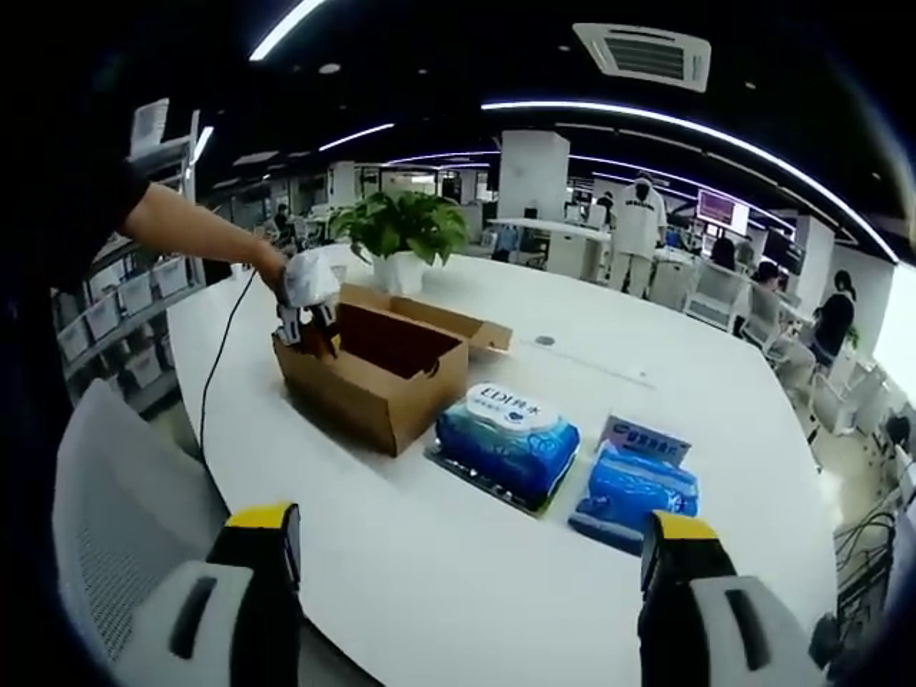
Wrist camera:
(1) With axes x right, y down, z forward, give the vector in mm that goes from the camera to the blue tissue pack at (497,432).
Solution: 25, 63, 301
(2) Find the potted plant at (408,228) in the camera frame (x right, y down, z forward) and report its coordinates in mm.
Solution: -164, -367, 704
